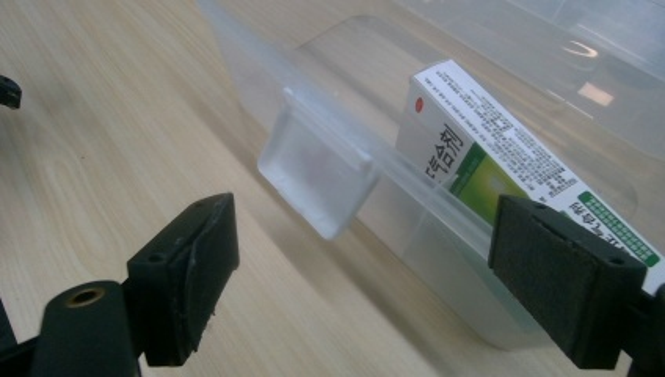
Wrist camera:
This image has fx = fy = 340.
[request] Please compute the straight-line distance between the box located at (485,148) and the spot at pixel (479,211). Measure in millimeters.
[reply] Straight line: 38 millimeters.
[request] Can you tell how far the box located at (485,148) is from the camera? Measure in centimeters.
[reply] Around 15.7 centimeters.
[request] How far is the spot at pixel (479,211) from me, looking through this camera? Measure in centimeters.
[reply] 17.9 centimeters from the camera.
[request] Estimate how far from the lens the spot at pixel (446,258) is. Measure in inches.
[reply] Looks like 7.1 inches.
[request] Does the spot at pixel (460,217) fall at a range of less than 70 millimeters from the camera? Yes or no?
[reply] No.
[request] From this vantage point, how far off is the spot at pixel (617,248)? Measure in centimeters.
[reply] The depth is 6.8 centimeters.
